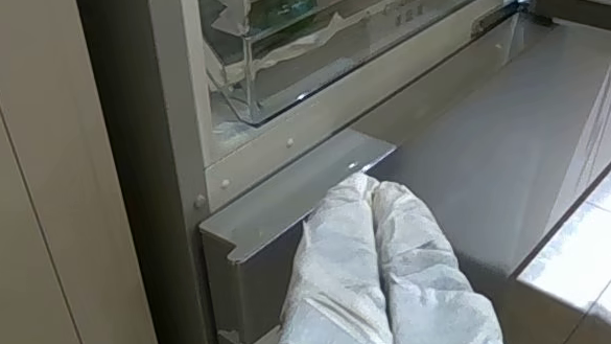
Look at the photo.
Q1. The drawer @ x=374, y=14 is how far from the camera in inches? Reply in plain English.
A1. Relative to the camera, the drawer @ x=374, y=14 sits at a depth of 26.0 inches.

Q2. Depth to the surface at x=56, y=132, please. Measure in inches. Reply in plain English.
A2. The surface at x=56, y=132 lies at roughly 17.7 inches from the camera.

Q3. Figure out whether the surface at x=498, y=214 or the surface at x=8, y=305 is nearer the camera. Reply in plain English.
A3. Between the surface at x=8, y=305 and the surface at x=498, y=214, the one more in the foreground is the surface at x=8, y=305.

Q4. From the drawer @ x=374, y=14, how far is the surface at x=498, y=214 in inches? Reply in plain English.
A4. The drawer @ x=374, y=14 and the surface at x=498, y=214 are 17.0 inches apart.

